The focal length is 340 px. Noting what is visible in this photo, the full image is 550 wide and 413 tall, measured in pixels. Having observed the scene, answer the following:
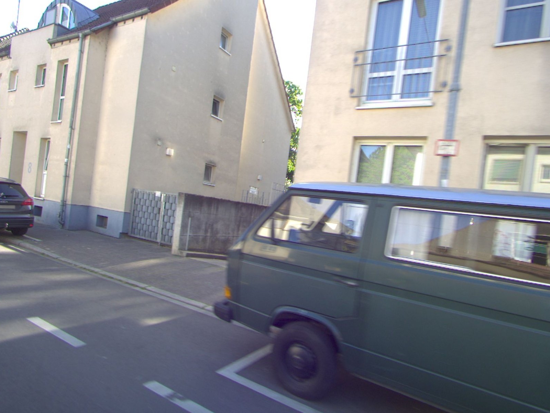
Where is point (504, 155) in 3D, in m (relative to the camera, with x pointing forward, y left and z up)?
(5.67, -3.75, 0.80)

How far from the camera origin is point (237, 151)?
1568 cm

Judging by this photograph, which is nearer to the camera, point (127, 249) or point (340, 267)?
point (340, 267)

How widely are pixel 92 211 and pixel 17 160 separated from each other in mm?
5233

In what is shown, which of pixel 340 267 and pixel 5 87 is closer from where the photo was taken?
pixel 340 267

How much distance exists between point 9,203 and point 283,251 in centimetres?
831

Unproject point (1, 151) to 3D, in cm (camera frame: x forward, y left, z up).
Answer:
(1407, 1152, 223)

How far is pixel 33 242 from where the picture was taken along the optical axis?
844cm

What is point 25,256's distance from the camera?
7096 mm

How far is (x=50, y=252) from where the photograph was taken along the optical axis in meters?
7.86

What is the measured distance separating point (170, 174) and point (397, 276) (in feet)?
36.2

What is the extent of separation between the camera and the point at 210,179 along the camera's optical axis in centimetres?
1456

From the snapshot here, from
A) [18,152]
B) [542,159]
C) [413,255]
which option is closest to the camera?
[413,255]

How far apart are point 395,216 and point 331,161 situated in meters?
4.18

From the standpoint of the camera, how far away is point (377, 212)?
275 cm

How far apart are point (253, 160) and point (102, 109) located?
800 centimetres

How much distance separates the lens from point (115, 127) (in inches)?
446

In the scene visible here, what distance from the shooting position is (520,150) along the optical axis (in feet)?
18.3

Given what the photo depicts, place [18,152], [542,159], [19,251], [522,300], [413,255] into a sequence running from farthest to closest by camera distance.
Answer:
1. [18,152]
2. [19,251]
3. [542,159]
4. [413,255]
5. [522,300]

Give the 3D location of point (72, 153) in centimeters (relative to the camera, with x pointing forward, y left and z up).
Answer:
(1142, 691, 173)

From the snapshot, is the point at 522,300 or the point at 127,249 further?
the point at 127,249

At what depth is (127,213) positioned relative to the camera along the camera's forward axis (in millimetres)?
10954

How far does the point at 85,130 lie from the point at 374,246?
11.8 m
